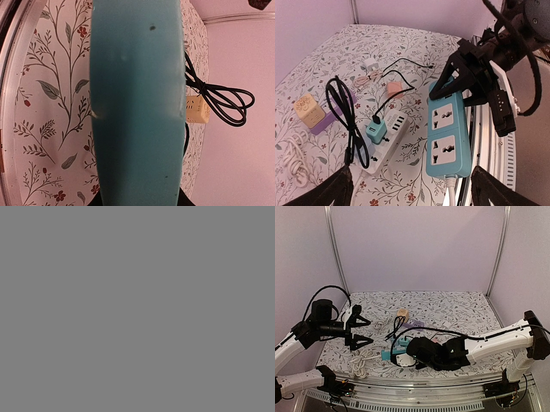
The image puts the white USB strip seen at (387, 135) at a depth of 12.0 inches.
The image puts the teal charger seen at (375, 131) at a depth of 10.4 inches.
The image puts the purple strip seen at (331, 119) at a depth of 13.7 inches.
The image puts the small white plug seen at (370, 65) at a depth of 18.4 inches.
The image puts the spot at pixel (390, 193) at a depth of 10.0 inches.
